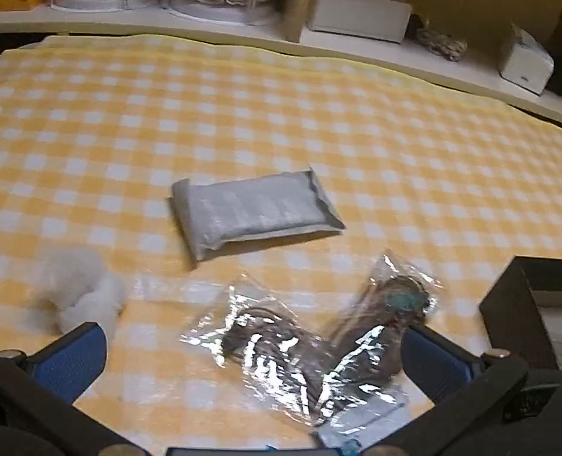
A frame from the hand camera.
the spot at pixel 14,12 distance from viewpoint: 56.0 centimeters
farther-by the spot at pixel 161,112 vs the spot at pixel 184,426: 20.3 centimeters
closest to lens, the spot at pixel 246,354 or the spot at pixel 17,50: the spot at pixel 246,354
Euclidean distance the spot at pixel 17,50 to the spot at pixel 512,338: 66.0 centimeters
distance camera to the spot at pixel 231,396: 27.5 centimeters
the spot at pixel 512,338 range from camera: 32.7 centimeters
